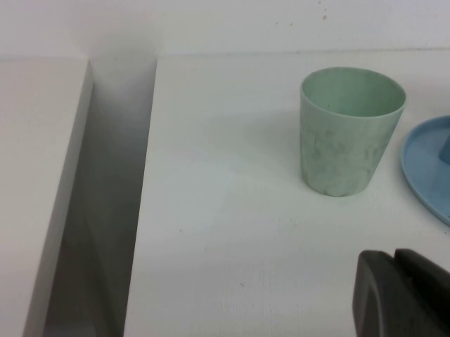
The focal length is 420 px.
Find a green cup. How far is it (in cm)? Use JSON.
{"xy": [349, 130], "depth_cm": 31.0}
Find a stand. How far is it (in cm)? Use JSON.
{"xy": [422, 169], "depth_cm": 39.8}
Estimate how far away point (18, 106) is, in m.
0.51
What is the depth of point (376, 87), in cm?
35.6
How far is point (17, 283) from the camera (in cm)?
31.0
